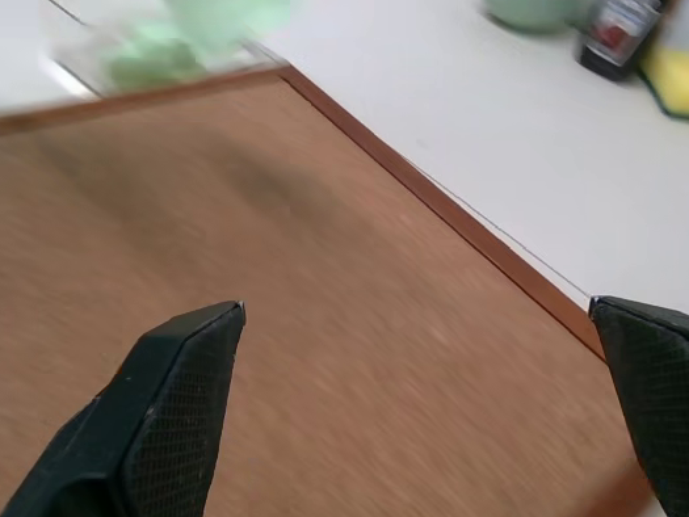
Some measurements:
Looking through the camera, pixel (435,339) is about 10 inches away.
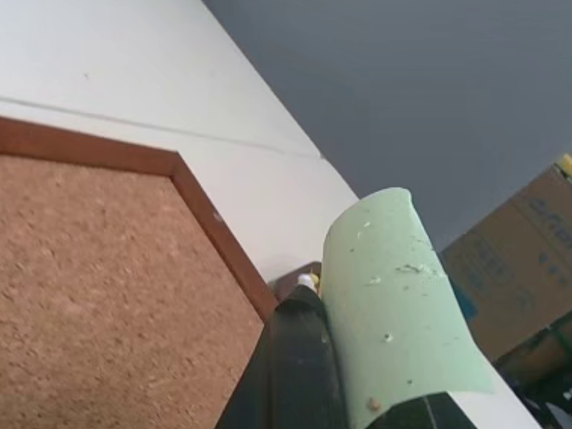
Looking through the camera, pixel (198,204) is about 11 inches away.
